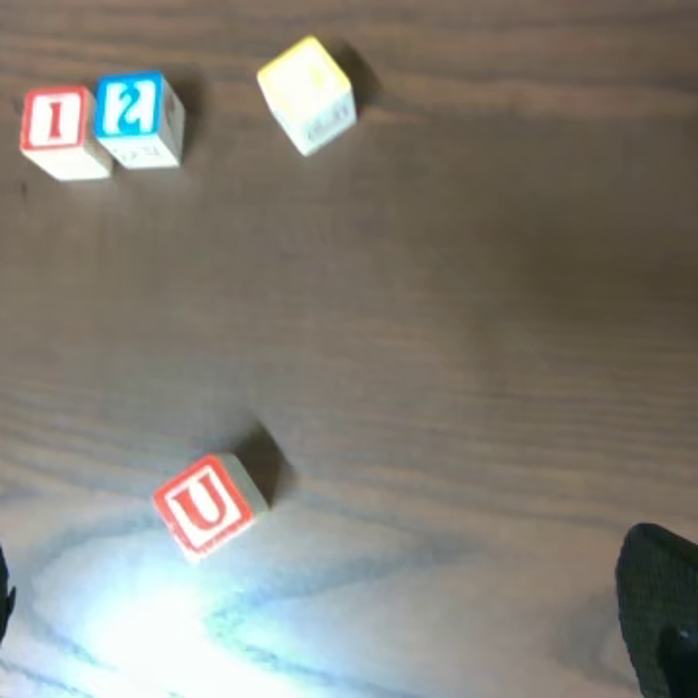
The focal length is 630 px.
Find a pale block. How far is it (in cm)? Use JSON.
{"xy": [61, 146], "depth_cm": 27.4}
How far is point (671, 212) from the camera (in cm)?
25.6
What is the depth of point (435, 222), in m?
0.27
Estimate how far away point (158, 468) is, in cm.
27.6
